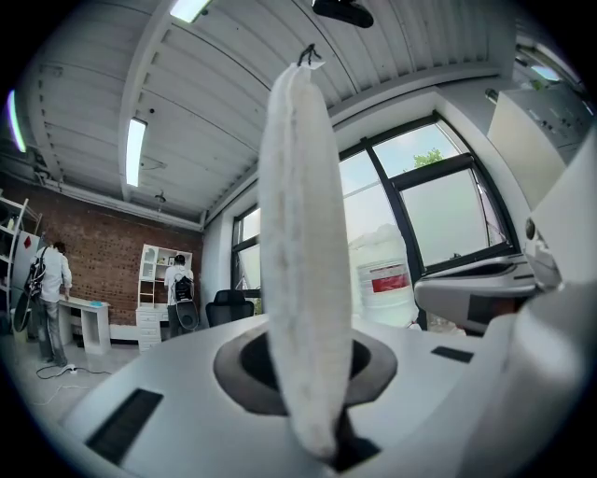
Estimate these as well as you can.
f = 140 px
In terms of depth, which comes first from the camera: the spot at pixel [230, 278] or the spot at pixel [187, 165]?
the spot at pixel [187, 165]
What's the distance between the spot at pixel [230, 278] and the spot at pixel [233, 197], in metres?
1.47 metres
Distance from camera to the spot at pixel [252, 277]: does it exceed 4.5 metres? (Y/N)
N
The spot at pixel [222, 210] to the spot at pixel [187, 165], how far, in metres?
1.10 metres
